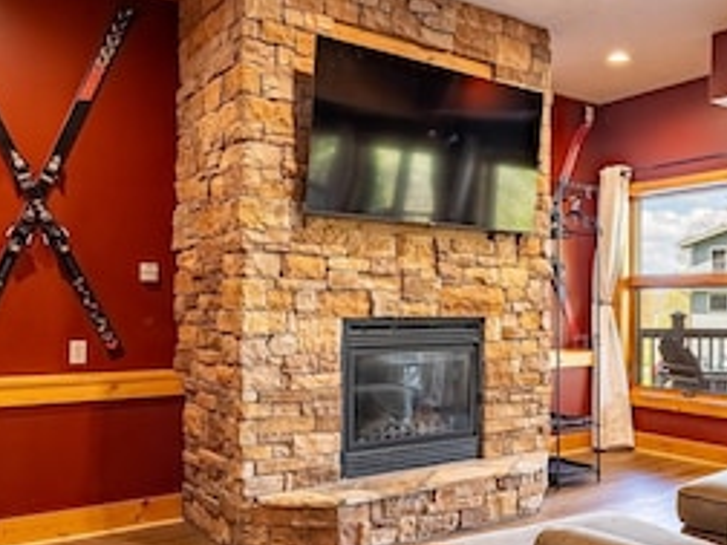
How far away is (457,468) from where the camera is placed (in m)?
4.02

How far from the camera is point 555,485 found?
4.68 meters

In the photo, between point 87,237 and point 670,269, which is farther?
point 670,269

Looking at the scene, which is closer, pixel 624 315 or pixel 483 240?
pixel 483 240

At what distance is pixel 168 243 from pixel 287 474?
58.1 inches

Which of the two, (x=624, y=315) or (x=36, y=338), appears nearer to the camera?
(x=36, y=338)

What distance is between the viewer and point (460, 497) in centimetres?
387

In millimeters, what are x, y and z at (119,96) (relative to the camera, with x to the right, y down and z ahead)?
(-1205, -896, 4295)

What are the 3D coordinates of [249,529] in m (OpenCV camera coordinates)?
(-0.49, 1.18, 3.60)

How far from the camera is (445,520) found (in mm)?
3830

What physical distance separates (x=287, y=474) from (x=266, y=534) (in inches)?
11.1

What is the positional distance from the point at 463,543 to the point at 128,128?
3.01 metres

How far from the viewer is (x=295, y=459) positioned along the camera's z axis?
12.1 feet

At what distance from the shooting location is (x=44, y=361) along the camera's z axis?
4.08 meters

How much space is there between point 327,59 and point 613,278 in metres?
3.09

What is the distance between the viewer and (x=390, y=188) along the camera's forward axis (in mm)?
3917

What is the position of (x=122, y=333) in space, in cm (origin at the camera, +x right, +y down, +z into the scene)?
(-120, 33, 426)

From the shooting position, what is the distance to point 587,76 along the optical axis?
5428mm

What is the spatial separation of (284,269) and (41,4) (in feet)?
5.88

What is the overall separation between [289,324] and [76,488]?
1.40 m

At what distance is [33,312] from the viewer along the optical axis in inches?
160
